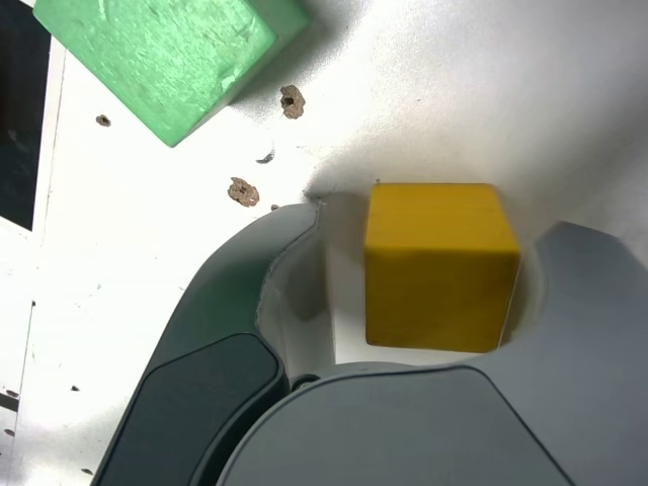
Measured from the camera, the closer of the point at (185, 261) and the yellow cube at (441, 264) is the yellow cube at (441, 264).
The range from the camera to the point at (435, 54) is 113 mm.
Looking through the camera, the point at (227, 436) is about 60 mm away.
The distance separating the point at (148, 309) and the yellow cube at (441, 264) is roughly 154 mm.
The distance between the lens and the point at (189, 298) is 87 mm.
